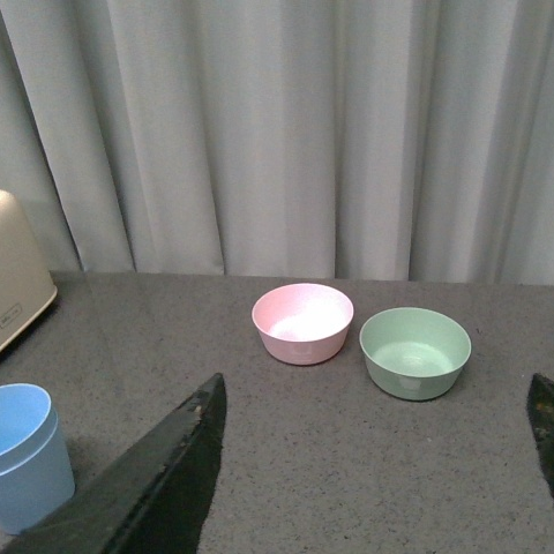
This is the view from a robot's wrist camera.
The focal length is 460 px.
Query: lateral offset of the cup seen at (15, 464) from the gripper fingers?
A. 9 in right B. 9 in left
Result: B
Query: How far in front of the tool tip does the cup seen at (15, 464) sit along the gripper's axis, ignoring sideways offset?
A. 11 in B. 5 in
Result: B
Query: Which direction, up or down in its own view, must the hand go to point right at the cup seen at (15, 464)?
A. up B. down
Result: B
